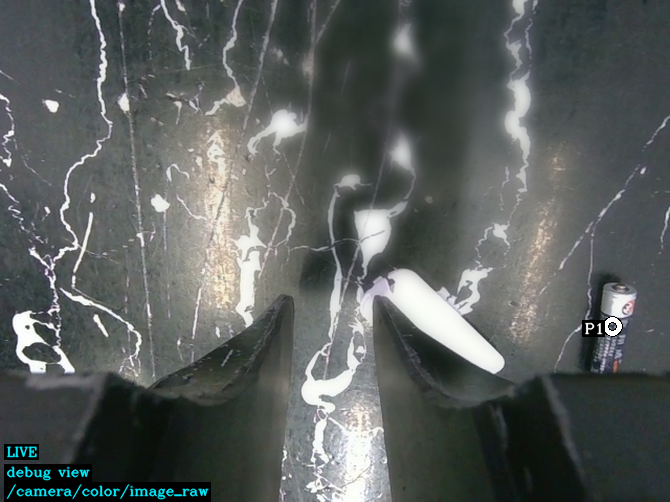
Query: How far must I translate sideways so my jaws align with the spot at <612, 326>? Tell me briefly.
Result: Laterally, the spot at <612, 326> lies away from the gripper tips by 4.0in right.
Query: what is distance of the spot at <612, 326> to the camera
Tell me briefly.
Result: The depth of the spot at <612, 326> is 5.8in.
